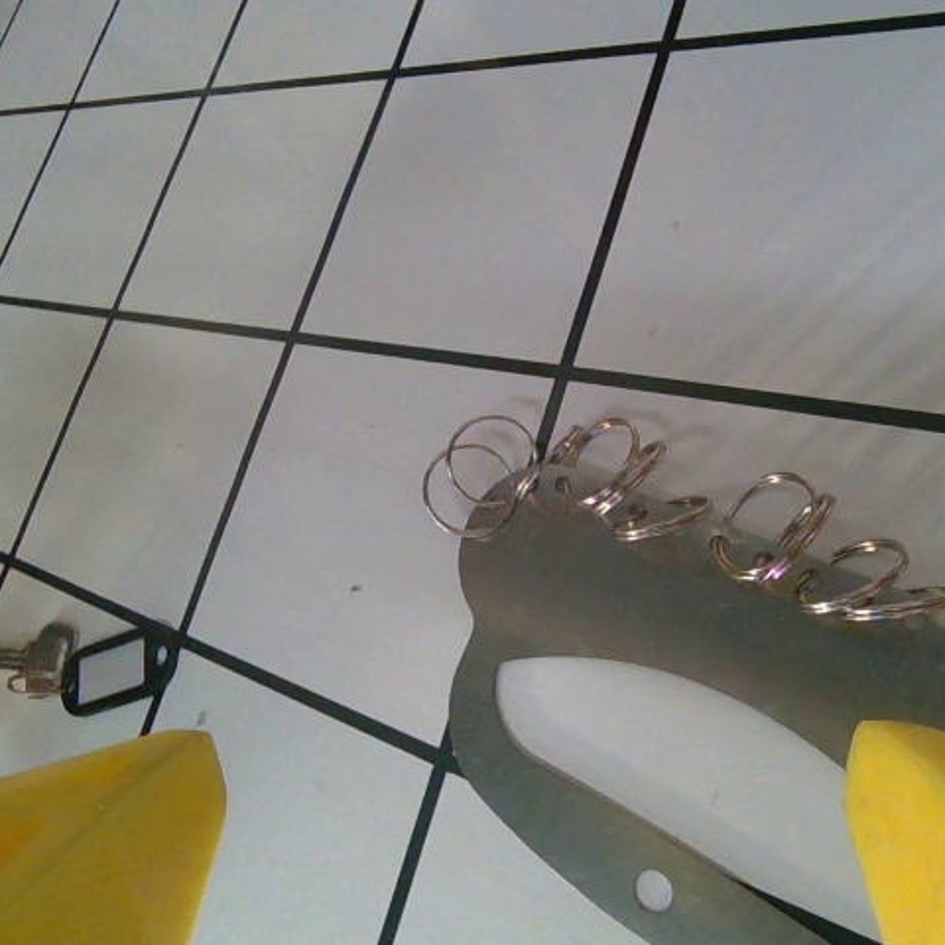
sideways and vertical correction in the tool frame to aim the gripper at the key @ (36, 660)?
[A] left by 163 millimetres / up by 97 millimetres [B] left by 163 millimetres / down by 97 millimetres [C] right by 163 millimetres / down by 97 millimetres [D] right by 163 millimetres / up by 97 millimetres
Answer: [B] left by 163 millimetres / down by 97 millimetres
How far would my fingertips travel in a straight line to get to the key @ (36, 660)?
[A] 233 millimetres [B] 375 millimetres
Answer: [A] 233 millimetres
